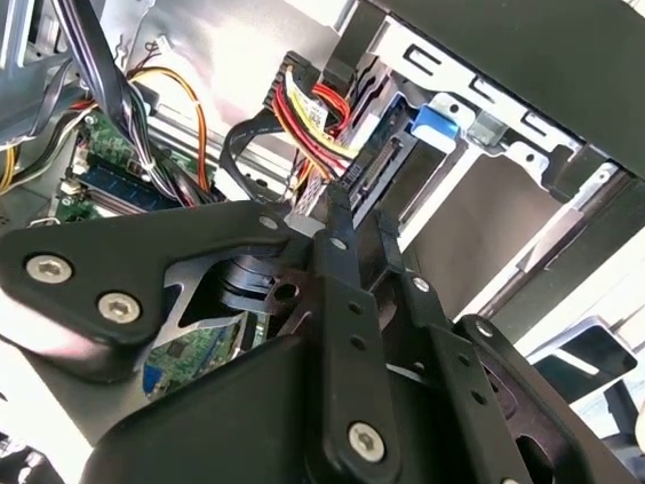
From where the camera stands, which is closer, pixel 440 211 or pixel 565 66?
pixel 565 66

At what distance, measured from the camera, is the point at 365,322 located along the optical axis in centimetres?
8.9

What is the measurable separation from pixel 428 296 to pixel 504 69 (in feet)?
0.252

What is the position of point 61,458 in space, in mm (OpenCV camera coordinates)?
(-38, 32, 65)

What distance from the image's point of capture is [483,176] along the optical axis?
283mm

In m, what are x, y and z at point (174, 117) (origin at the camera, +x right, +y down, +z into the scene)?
(-0.106, -0.089, 0.324)

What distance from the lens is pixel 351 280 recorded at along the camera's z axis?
0.107 meters

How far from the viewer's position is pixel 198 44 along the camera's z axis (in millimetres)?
302

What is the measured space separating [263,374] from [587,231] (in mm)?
145

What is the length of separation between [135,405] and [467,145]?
149 mm

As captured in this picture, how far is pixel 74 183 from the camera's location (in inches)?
12.71

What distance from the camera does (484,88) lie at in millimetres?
148

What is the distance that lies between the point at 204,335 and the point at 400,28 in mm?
342

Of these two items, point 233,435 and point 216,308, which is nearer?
point 233,435

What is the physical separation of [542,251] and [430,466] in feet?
0.432

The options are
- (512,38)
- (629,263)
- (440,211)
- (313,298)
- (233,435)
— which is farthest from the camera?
(629,263)

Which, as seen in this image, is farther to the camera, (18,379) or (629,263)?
(629,263)

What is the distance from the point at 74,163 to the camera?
12.47 inches

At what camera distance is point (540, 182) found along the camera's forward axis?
6.99 inches

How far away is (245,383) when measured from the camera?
71mm

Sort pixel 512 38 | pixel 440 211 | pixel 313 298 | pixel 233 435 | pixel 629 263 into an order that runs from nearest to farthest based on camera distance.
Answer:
pixel 233 435 → pixel 313 298 → pixel 512 38 → pixel 440 211 → pixel 629 263

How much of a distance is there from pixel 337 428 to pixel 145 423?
0.026 m

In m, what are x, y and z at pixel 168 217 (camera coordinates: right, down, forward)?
(-0.032, -0.005, 0.095)
